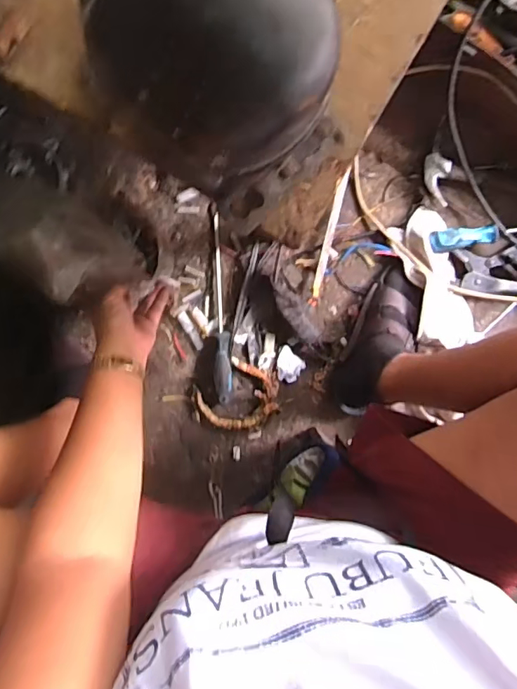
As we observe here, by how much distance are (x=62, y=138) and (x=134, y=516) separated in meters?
0.58

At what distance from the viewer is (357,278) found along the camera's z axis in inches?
31.89

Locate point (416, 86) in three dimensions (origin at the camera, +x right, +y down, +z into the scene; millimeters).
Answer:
(231, -379, 747)

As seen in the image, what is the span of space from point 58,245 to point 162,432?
1.195 feet

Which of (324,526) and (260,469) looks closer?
(324,526)

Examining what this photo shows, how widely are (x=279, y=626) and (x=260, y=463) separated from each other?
552mm

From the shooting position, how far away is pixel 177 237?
0.79 metres

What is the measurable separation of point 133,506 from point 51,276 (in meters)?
0.29

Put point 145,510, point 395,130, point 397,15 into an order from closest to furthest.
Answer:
point 397,15, point 145,510, point 395,130

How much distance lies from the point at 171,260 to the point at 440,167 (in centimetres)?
43.8

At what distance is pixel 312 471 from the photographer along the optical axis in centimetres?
65.3

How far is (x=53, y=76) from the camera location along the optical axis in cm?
44.5

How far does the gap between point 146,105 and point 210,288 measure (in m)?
0.49

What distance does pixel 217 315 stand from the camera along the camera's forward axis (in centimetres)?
79.9

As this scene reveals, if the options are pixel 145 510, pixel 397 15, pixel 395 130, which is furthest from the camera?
pixel 395 130

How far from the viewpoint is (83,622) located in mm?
317

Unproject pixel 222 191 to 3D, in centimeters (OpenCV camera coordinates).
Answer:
(-3.2, -13.5, 44.9)

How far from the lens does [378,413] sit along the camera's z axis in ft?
1.93

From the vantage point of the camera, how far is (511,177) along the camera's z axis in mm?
799

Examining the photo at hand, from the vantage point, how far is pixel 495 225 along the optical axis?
0.76 m

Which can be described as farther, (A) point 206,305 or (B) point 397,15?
(A) point 206,305

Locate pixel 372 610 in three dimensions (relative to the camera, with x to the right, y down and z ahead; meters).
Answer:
(0.065, 0.153, 0.291)

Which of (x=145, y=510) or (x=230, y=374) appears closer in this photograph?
(x=145, y=510)
